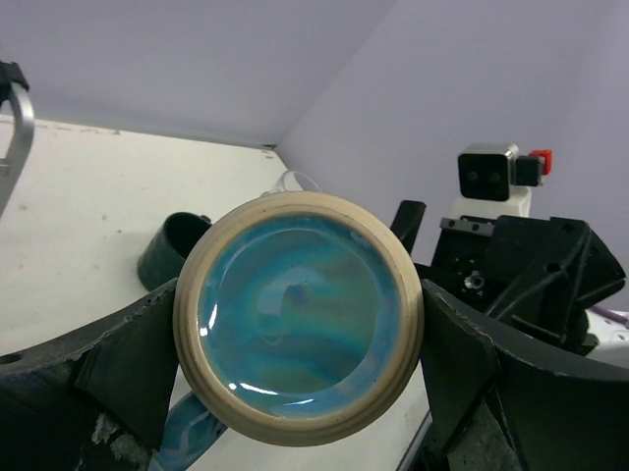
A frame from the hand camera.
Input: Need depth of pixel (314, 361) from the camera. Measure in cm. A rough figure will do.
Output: 12
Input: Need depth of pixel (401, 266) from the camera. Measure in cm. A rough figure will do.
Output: 12
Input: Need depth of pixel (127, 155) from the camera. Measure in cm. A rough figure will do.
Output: 62
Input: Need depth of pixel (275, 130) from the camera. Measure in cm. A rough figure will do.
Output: 102
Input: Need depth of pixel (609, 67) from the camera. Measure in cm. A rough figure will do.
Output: 69
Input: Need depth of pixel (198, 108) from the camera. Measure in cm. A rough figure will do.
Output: 77
